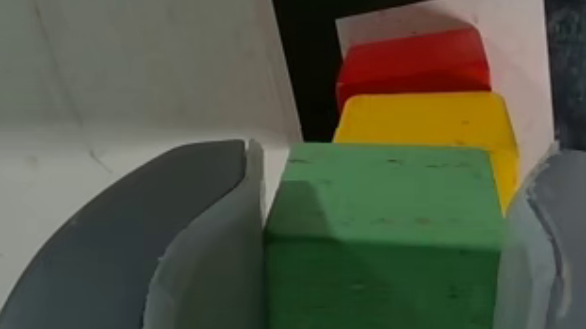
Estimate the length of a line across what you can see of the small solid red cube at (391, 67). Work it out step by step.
Physical span ≈ 3.9 cm
Endpoints: (340, 74), (486, 57)
Span in pixels = √((486 − 340)² + (74 − 57)²) = 147 px
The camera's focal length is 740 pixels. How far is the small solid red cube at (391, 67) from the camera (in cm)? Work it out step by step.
Depth = focal length × physical span ÷ span in pixels = 740 × 3.9 ÷ 147 = 19.6 cm
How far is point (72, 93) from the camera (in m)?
0.258
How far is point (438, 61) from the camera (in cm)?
19.8
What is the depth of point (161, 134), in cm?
25.9
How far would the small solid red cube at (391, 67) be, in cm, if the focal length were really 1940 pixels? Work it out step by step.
Depth = focal length × physical span ÷ span in pixels = 1940 × 3.9 ÷ 147 = 51.5 cm
